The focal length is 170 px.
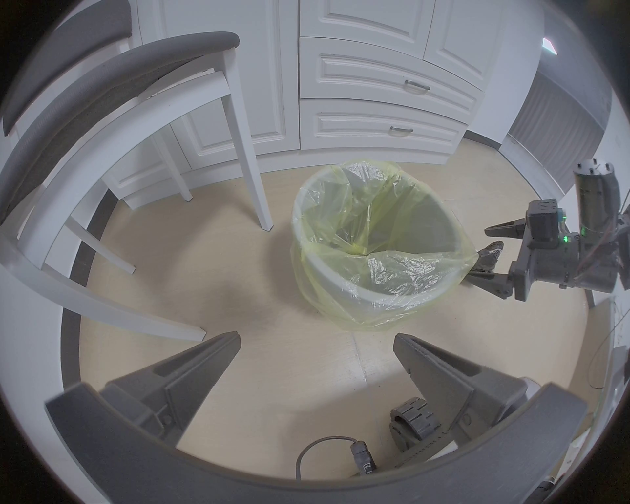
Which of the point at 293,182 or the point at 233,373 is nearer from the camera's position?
the point at 233,373

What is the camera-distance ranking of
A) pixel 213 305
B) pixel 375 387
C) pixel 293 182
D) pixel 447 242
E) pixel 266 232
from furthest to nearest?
pixel 293 182 > pixel 266 232 > pixel 213 305 > pixel 375 387 > pixel 447 242

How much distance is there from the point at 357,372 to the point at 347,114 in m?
0.734

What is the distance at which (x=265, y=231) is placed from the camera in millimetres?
475

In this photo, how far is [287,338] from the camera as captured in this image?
34.1 centimetres

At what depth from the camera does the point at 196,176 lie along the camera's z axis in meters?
0.529

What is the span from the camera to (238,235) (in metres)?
0.466

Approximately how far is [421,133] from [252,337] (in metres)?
0.931

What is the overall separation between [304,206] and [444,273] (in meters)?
0.182

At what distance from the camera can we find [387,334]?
0.349 metres

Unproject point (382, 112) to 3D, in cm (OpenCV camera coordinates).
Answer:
(23.7, -49.4, 46.8)

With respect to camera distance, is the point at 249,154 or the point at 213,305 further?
the point at 213,305

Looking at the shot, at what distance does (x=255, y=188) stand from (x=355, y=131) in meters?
0.452

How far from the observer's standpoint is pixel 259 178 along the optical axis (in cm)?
33.6

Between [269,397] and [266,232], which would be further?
[266,232]

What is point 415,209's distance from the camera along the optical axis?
24.5 centimetres

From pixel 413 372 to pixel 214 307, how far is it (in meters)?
0.423

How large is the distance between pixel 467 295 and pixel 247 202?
75.4 centimetres

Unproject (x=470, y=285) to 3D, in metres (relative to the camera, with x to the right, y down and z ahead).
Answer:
(0.480, 0.100, 0.405)

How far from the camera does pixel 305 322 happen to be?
360mm

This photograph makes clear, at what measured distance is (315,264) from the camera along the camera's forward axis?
6.33 inches

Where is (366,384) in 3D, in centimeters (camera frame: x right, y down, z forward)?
(10.8, 27.7, 29.6)

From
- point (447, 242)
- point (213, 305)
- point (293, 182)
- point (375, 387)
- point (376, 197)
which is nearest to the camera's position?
point (447, 242)
